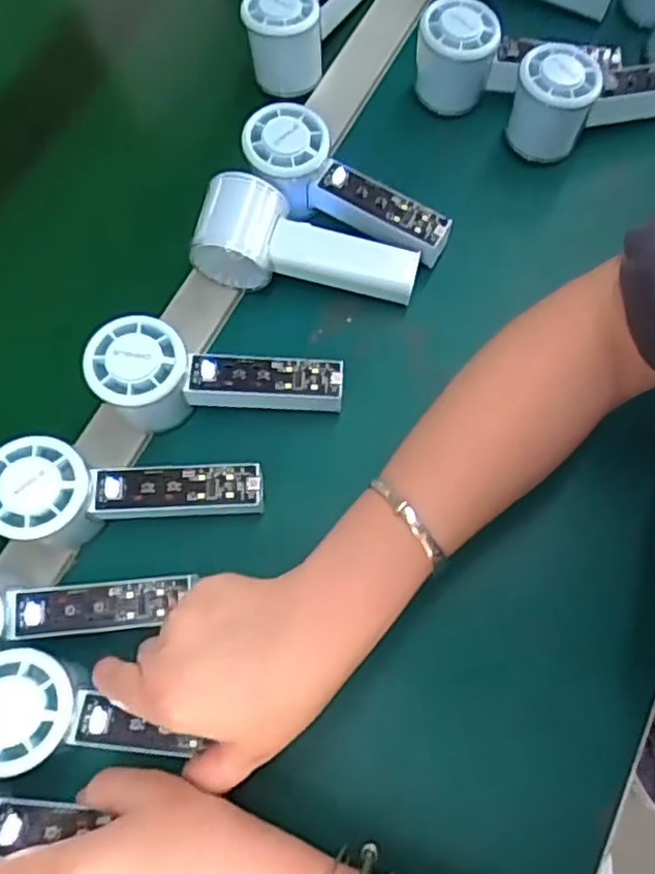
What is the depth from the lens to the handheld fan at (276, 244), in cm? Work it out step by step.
Opposite edges: (198, 217), (413, 288)
True size across the line of sight ≈ 15.7 cm
Size in the image = √((413 − 198)² + (288 − 217)²) = 226 px
Focal length ≈ 670 px
Depth = focal length × true size ÷ size in the image = 670 × 15.7 ÷ 226 = 46.5 cm
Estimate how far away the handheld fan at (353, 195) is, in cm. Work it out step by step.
Opposite edges: (247, 119), (434, 267)
True size across the line of sight ≈ 16.8 cm
Size in the image = √((434 − 247)² + (267 − 119)²) = 238 px
Depth = focal length × true size ÷ size in the image = 670 × 16.8 ÷ 238 = 47.3 cm
